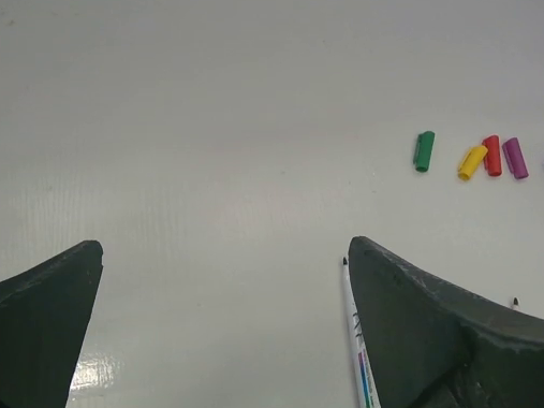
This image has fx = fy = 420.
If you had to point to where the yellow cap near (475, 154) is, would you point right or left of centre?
Right.
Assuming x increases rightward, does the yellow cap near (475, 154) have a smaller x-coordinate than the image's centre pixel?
No.
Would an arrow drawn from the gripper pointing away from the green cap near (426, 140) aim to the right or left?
Left.
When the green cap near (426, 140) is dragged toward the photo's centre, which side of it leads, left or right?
Left.
